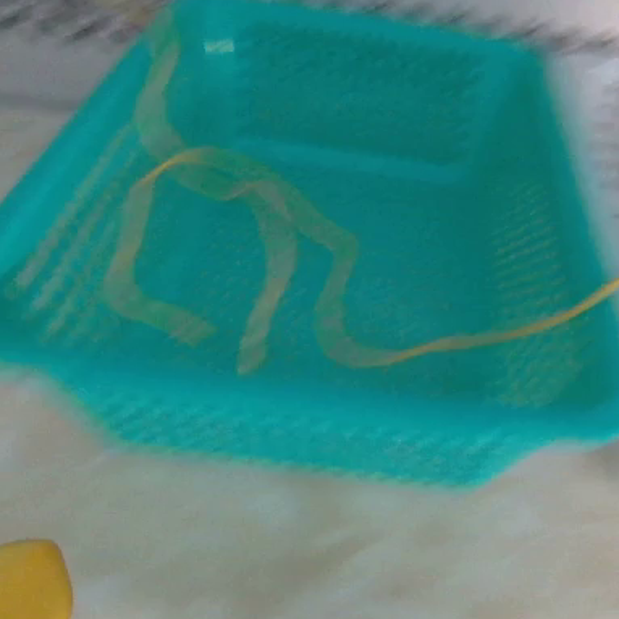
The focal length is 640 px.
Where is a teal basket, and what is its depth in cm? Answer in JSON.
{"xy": [422, 139], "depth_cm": 48.7}
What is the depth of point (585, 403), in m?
0.25
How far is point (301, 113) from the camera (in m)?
0.48
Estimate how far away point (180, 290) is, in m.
0.38
